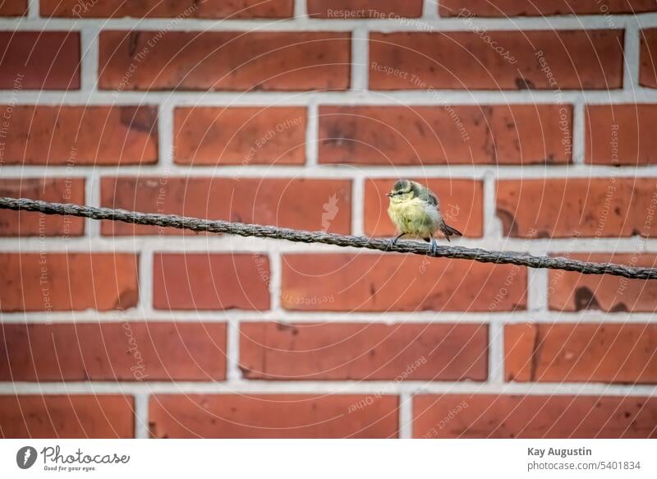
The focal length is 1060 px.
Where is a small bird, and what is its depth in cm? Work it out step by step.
Location: (417, 213)
Edges: (392, 186), (447, 240)
Apparent span = √((447 − 392)² + (240 − 186)²) = 77 px
Real span ≈ 7.3 cm
Depth = focal length × real span ÷ apparent span = 1060 × 7.3 ÷ 77 = 100.5 cm
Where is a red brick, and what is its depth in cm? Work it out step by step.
Location: (495, 66)
Edges: (369, 62), (621, 59)
Apparent span = √((621 − 369)² + (62 − 59)²) = 252 px
Real span ≈ 23.6 cm
Depth = focal length × real span ÷ apparent span = 1060 × 23.6 ÷ 252 = 99.3 cm
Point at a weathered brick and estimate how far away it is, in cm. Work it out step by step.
Location: (224, 60)
Edges: (101, 60), (347, 60)
Apparent span = 347 − 101 = 246 px
Real span ≈ 23.3 cm
Depth = focal length × real span ÷ apparent span = 1060 × 23.3 ÷ 246 = 100.4 cm
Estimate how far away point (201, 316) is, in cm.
101.3
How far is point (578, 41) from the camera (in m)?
0.99
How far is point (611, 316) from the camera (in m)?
1.00
